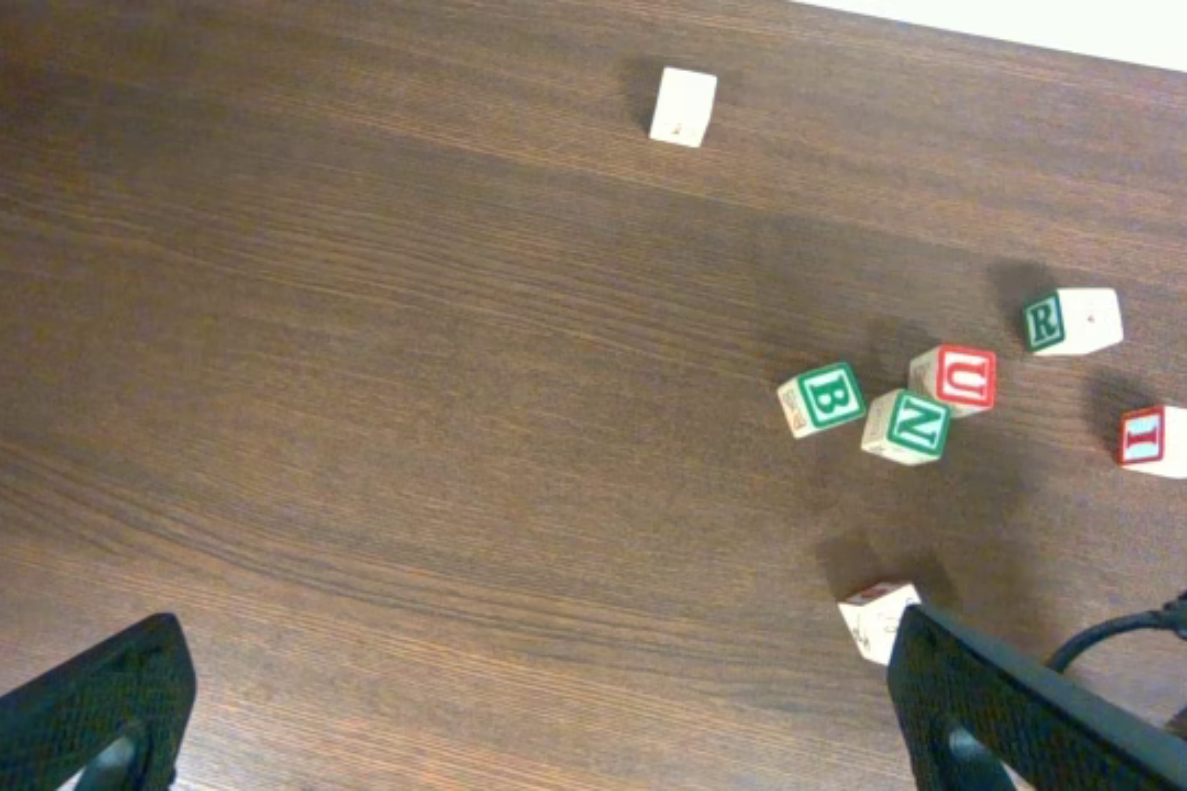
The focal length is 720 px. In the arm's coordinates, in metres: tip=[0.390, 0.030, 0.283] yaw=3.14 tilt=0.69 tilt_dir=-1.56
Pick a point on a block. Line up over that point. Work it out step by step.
Block: pixel (1172, 438)
Where the gripper would land: (547, 589)
Offset right in the picture ≈ 0.322 m
Offset up in the picture ≈ 0.079 m
Picture right, in the arm's axes = (cos(yaw), sin(yaw)) = (cos(3.14), sin(3.14)) = (-1.000, 0.002)
Picture up, in the arm's axes = (-sin(yaw), cos(yaw)) = (-0.002, -1.000)
Move = offset right * picture right + offset up * picture up = 0.322 * (-1.000, 0.002) + 0.079 * (-0.002, -1.000) = (-0.322, -0.078) m
New position = tip + move = (0.390, 0.030) + (-0.322, -0.078) = (0.068, -0.048) m
Distance to move = sqrt((-0.322)^2 + (-0.078)^2) = 0.331 m
Lined up before the move (within 0.02 m)? 0.331 >= 0.02, so no
